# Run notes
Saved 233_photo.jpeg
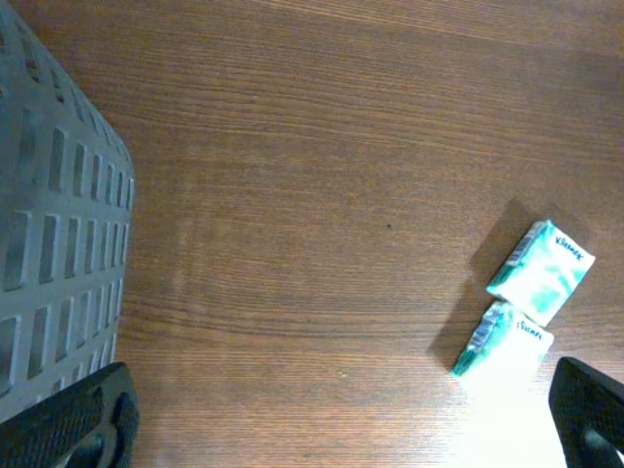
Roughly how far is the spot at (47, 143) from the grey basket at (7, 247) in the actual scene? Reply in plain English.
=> The straight-line distance between the spot at (47, 143) and the grey basket at (7, 247) is 44 mm.
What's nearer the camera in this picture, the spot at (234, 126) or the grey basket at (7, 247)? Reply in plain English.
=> Looking at the spot at (234, 126) and the grey basket at (7, 247), the camera sits closer to the grey basket at (7, 247).
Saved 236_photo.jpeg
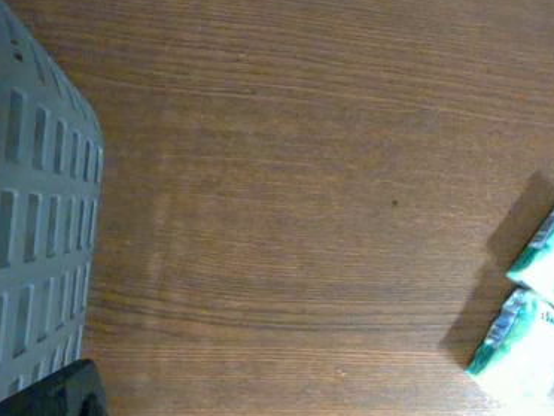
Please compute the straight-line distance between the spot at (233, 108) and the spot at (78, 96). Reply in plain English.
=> The spot at (78, 96) lies at a distance from the spot at (233, 108) of about 104 mm.
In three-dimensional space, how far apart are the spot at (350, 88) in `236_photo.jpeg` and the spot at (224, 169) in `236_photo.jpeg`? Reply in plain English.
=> The distance from the spot at (350, 88) in `236_photo.jpeg` to the spot at (224, 169) in `236_photo.jpeg` is 109 mm.
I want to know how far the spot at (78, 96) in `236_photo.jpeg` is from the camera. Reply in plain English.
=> Measured from the camera, the spot at (78, 96) in `236_photo.jpeg` is 281 mm away.
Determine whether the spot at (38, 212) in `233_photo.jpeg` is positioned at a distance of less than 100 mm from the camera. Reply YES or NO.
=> NO
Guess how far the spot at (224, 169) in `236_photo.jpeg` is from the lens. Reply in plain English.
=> From where the picture was taken, the spot at (224, 169) in `236_photo.jpeg` is about 349 mm away.
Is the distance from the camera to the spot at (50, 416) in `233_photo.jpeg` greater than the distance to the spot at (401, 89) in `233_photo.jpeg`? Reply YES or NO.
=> NO
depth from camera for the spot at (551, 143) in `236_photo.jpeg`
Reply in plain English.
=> The range from the camera to the spot at (551, 143) in `236_photo.jpeg` is 351 mm.
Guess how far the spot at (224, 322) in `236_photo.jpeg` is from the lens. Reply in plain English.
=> The spot at (224, 322) in `236_photo.jpeg` lies at roughly 345 mm from the camera.
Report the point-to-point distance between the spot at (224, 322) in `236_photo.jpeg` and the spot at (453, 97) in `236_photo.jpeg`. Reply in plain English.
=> Straight-line distance, the spot at (224, 322) in `236_photo.jpeg` to the spot at (453, 97) in `236_photo.jpeg`: 235 mm.
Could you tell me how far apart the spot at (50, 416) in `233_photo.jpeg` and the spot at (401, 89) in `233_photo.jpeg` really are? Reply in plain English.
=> A string stretched from the spot at (50, 416) in `233_photo.jpeg` to the spot at (401, 89) in `233_photo.jpeg` would measure 345 mm.
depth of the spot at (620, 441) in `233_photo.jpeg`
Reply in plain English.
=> The camera depth at the spot at (620, 441) in `233_photo.jpeg` is 66 mm.
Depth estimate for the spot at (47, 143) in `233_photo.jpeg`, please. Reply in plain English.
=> The spot at (47, 143) in `233_photo.jpeg` sits 167 mm from the camera.
